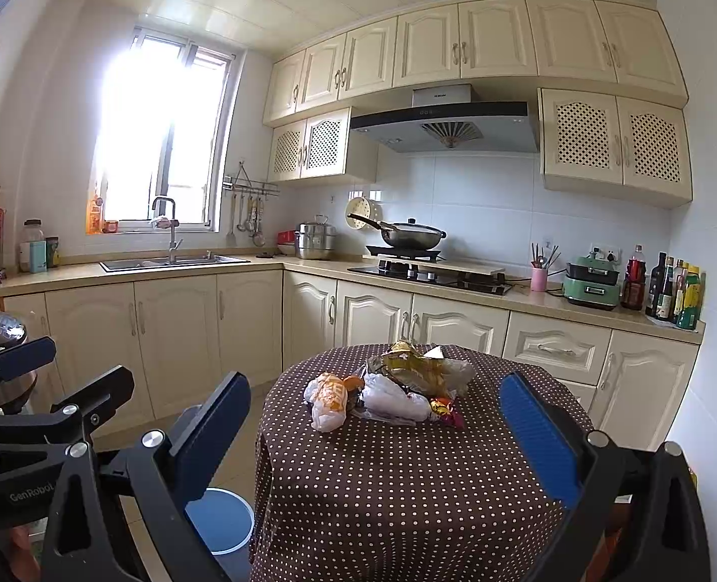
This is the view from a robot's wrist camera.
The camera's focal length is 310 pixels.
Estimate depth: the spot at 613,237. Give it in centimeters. 116
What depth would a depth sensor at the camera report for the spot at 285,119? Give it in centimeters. 191
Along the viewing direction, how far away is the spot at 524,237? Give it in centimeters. 146
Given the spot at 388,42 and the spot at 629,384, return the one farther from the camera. spot at 388,42
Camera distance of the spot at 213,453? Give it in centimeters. 8
